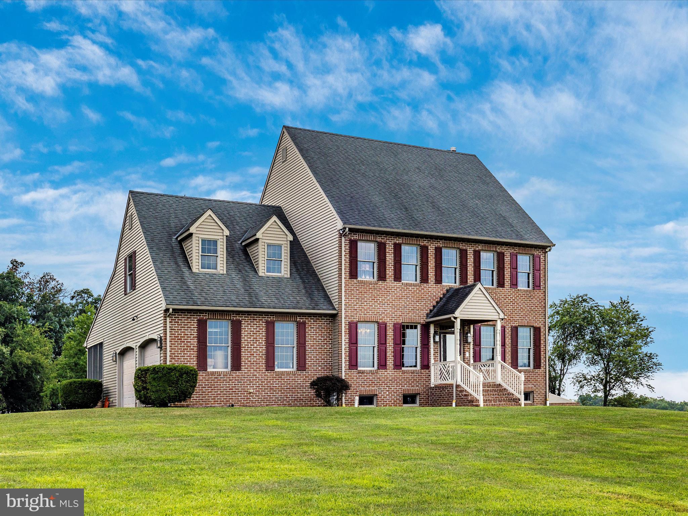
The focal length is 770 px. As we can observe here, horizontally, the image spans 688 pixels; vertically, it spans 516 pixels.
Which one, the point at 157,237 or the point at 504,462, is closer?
the point at 504,462

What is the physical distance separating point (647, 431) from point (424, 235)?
13.4m

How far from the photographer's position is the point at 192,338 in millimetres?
26328

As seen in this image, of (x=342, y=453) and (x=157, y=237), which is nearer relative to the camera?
(x=342, y=453)

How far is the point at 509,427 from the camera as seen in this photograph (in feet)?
59.6

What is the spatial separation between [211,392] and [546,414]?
37.2 ft

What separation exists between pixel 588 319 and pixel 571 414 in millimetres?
26816

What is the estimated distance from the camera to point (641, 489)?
39.6 feet

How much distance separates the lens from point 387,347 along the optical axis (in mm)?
29078

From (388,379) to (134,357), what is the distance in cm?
978

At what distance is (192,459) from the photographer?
13273 mm

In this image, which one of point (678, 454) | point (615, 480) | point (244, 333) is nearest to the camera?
point (615, 480)

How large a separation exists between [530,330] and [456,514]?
23317mm

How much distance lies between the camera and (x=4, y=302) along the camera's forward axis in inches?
2272

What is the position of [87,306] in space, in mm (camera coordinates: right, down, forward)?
(-19319, 3661, 58156)

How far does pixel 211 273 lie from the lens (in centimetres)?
2795

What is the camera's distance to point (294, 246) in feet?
102

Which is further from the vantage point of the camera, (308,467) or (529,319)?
(529,319)

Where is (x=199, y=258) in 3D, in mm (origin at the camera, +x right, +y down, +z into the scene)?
(-5243, 18, 27953)

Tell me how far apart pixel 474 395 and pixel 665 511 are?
17606 mm

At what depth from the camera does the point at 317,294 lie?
29.1m

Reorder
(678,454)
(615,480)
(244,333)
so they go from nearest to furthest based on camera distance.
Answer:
(615,480)
(678,454)
(244,333)

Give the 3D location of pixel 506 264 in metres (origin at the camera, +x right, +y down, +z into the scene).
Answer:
(6.71, 0.29, 31.94)
